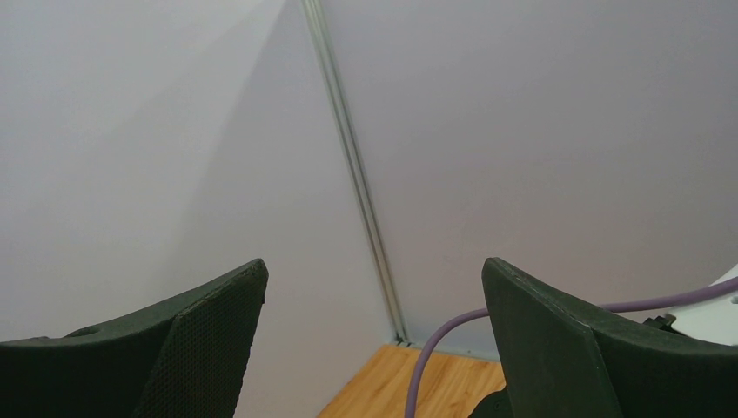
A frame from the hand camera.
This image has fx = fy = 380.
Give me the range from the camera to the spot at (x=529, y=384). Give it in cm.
Around 10.4 cm

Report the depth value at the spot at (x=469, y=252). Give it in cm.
Around 84.4 cm

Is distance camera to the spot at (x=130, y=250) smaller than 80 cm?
Yes

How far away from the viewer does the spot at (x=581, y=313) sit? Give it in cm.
Around 8.8 cm

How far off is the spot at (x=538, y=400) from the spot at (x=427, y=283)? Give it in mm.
Around 850 mm

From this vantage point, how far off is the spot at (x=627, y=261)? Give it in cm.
Around 67.1 cm

